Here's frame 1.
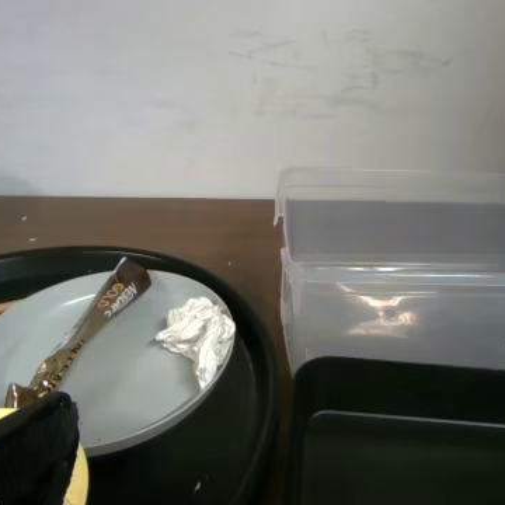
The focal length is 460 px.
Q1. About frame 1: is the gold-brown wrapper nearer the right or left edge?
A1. Left.

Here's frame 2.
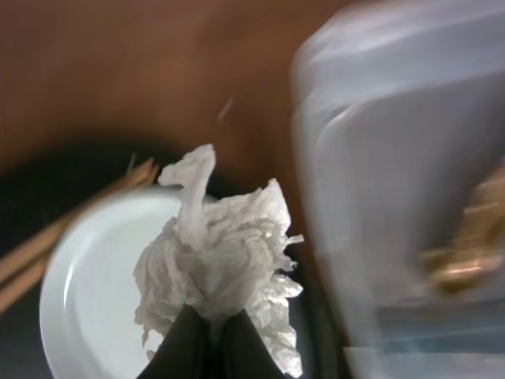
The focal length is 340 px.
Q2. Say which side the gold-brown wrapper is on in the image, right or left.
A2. Right.

